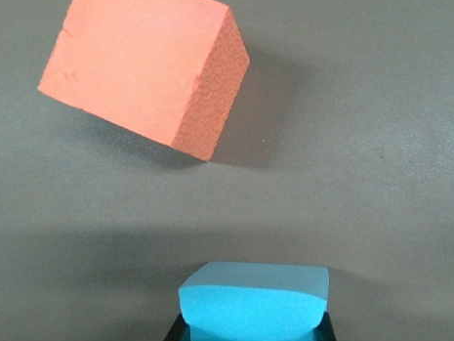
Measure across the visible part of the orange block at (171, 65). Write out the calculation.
Physical size ≈ 8.1 cm
Edge pixels: (64, 23), (237, 91)
Size in pixels = √((237 - 64)² + (91 - 23)²) = 186 px
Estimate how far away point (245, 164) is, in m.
0.204
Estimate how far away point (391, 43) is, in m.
0.200
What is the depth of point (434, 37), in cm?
19.8
